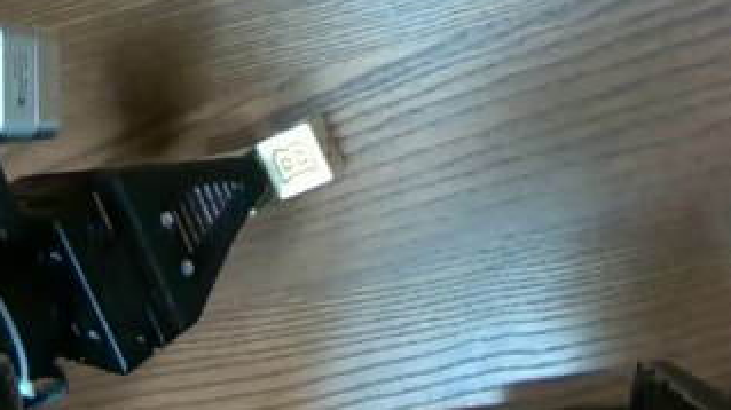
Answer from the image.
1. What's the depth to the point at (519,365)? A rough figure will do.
approximately 40 cm
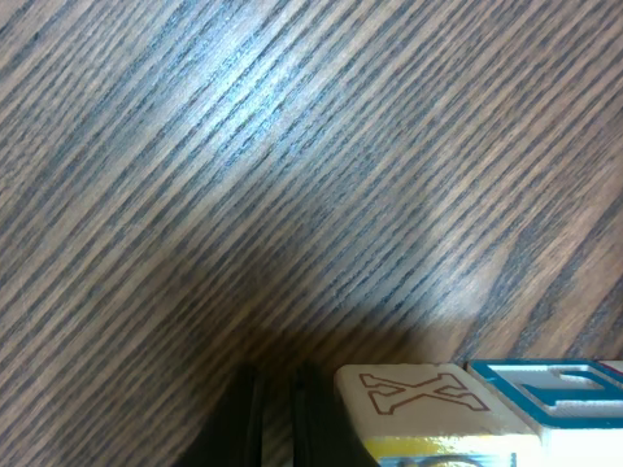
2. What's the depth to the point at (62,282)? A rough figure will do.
approximately 9 cm
